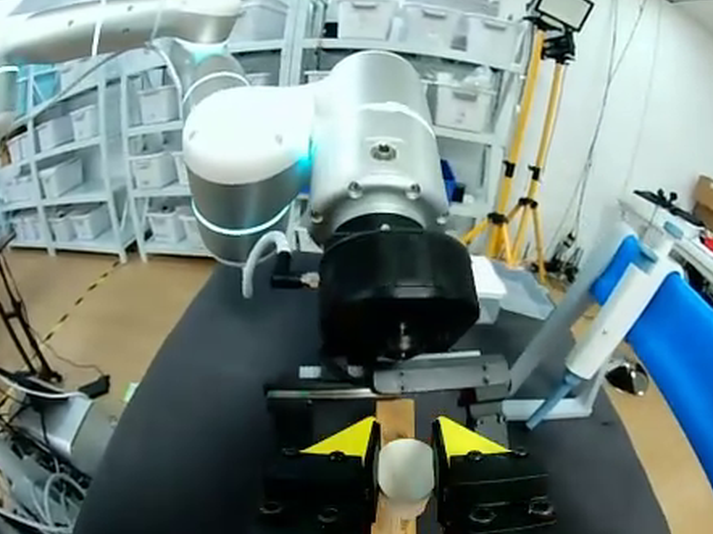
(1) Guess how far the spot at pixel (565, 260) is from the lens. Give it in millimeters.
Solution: 2330 mm
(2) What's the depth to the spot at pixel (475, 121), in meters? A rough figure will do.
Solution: 1.53 m
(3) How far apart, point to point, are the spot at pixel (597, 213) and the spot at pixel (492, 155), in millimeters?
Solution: 1046 mm
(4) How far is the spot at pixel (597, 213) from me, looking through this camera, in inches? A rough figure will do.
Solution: 85 in
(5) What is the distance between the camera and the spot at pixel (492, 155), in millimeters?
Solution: 2034 mm
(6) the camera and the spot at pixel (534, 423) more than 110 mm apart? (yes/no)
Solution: Yes
